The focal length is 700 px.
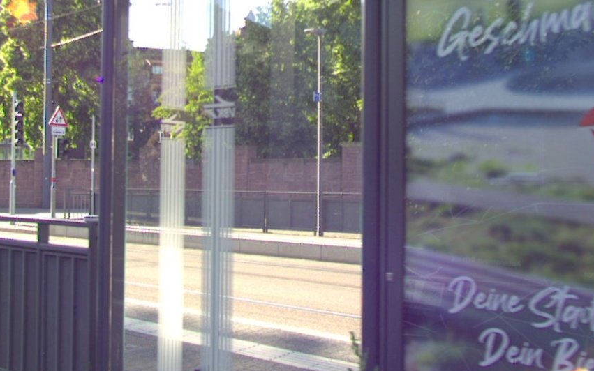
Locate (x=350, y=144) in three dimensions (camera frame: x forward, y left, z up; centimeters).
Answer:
(2534, -183, 144)

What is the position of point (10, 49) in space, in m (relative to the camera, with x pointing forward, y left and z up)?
(35.19, 15.18, 6.97)

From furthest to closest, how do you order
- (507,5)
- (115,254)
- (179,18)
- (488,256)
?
(115,254), (488,256), (179,18), (507,5)

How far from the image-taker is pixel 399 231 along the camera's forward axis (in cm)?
1490

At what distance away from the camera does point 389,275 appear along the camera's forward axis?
1170cm

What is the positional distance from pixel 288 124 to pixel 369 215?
49.4 feet

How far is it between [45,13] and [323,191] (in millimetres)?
24183

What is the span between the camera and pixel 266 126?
2913 cm

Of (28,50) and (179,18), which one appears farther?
(28,50)

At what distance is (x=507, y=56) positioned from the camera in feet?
6.87

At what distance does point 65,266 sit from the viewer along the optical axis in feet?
39.0

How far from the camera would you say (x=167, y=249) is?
1537 cm

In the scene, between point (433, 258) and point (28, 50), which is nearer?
point (433, 258)

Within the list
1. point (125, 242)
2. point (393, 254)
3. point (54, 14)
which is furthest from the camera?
point (54, 14)

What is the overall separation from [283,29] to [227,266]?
18.6 metres

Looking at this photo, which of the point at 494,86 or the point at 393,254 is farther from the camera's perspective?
the point at 393,254

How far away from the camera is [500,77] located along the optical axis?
210 cm

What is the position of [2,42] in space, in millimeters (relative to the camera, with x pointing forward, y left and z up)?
(37000, 16436, 7713)

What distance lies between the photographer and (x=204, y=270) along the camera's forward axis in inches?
464

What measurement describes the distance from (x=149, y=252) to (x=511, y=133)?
13.4m

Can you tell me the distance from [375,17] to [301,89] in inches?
1080

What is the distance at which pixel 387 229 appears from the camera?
15.0 meters

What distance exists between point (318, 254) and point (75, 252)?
535 centimetres
